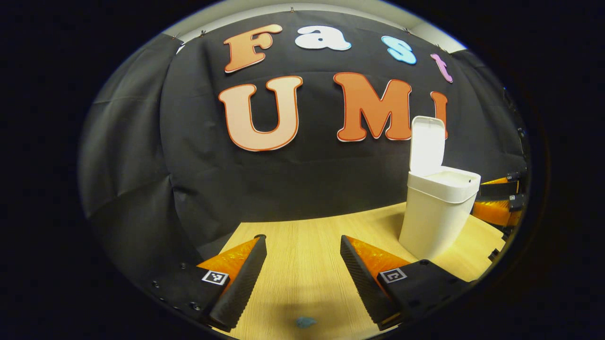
What depth would a depth sensor at the camera report for point (189, 200)? Roughly 59.8 cm.
Compute the depth of point (173, 150) in camera coordinates. Depth: 52.2 cm.
Which sits in front relative to the camera, point (313, 159) or point (262, 275)? point (262, 275)
How far does point (417, 205) lie from the point of view of this shot? I'd estimate 32.2 cm.
Tell me the distance from the camera to point (230, 135). Estimated at 55.8 cm.
Determine the distance from point (340, 131) to point (173, 150). That's roughly 76.7 cm.
distance from point (262, 275) to point (189, 200)? I get 55.5 cm.
Point (340, 131) — depth? The depth is 55.4 cm.
